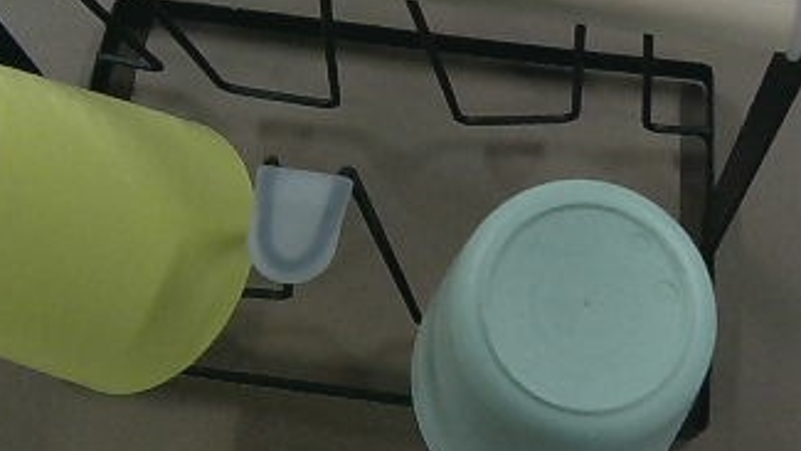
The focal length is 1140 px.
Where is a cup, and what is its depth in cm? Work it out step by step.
Position in the image: (565, 338)
Edge pixels: (439, 288), (686, 412)
Apparent span = √((686 − 439)² + (412 − 288)²) = 276 px
Actual span ≈ 6.1 cm
Depth = focal length × actual span / apparent span = 1140 × 6.1 / 276 = 25.2 cm
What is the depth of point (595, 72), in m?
0.438
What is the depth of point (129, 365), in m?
0.290
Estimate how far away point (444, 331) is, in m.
0.256
